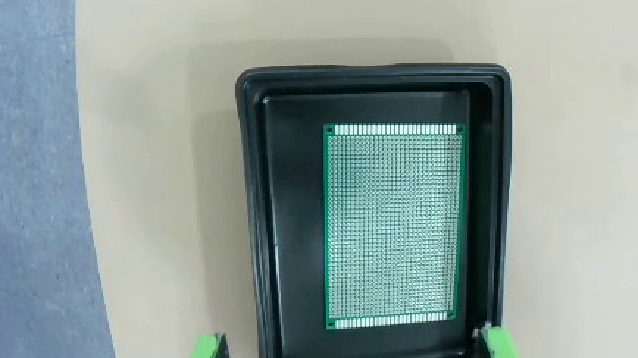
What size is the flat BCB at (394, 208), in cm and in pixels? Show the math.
Physical size ~ 11.9 cm
Edges: (394, 125), (396, 325)
Size in the image = sqrt((396 - 394)**2 + (325 - 125)**2) = 200 px
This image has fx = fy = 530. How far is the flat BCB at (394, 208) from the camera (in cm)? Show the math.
Distance = focal length * physical size / size in the image = 530 * 11.9 / 200 = 31.5 cm
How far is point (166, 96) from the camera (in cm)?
26.6
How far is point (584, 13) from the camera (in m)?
0.294
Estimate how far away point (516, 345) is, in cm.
33.2
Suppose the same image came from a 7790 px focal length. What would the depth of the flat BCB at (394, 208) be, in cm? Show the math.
Distance = focal length * physical size / size in the image = 7790 * 11.9 / 200 = 463.5 cm
